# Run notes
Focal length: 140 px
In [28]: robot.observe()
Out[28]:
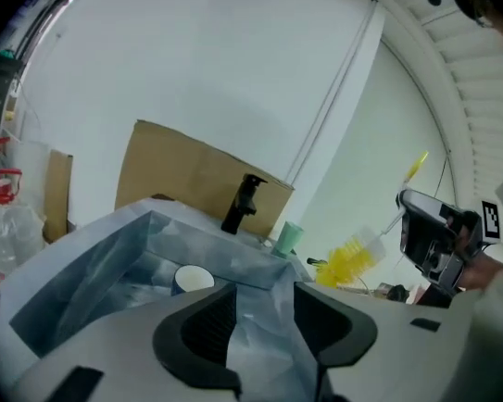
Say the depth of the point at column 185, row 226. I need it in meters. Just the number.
0.335
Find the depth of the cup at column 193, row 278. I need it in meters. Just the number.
0.227
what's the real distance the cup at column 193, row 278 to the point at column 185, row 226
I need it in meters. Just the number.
0.145
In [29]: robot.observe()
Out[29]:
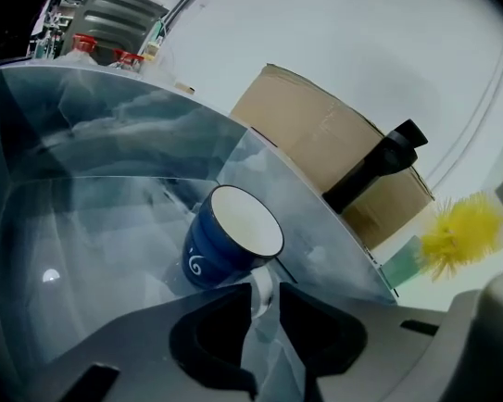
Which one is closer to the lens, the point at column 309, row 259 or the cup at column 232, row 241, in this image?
cup at column 232, row 241
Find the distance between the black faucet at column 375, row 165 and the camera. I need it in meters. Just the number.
0.173
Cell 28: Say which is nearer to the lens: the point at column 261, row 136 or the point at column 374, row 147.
point at column 261, row 136
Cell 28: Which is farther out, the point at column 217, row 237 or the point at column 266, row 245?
point at column 266, row 245
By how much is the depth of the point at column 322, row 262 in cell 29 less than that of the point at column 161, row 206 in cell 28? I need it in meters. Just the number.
0.159
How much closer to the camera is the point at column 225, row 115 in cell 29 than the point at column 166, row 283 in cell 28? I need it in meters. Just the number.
0.068
